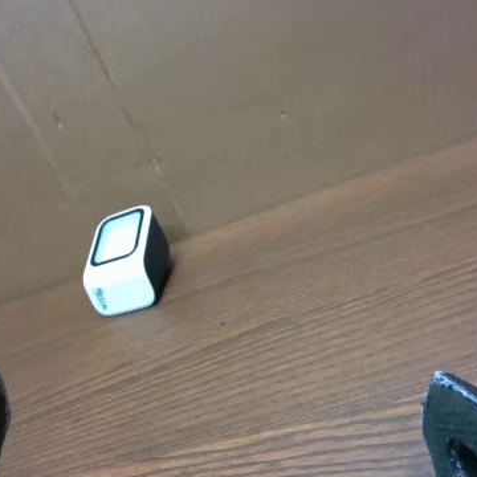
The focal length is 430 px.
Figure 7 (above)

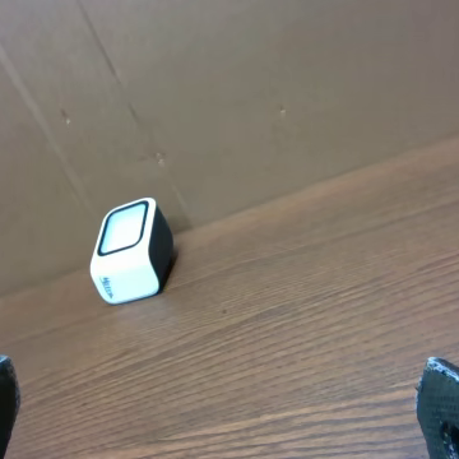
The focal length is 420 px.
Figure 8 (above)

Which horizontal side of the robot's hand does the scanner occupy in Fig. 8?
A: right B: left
B
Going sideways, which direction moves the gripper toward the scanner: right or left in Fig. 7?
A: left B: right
A
